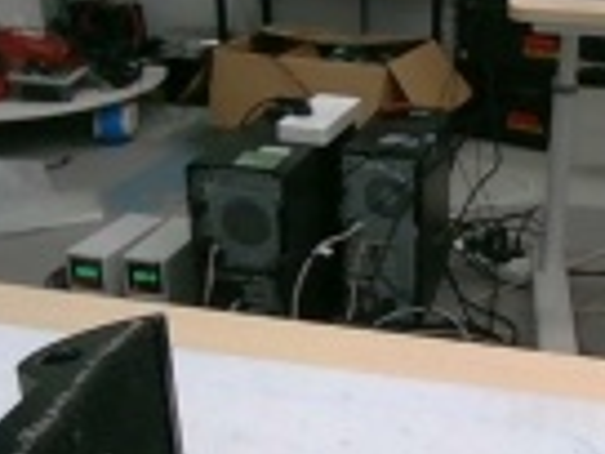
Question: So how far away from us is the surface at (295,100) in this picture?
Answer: ~1.88 meters

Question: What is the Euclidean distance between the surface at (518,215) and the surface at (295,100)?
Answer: ~0.80 meters

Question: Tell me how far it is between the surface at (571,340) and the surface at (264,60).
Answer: ~1.27 meters

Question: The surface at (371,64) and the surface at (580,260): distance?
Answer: ~0.81 meters

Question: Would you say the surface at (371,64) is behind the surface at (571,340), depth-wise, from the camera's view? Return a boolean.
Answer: true

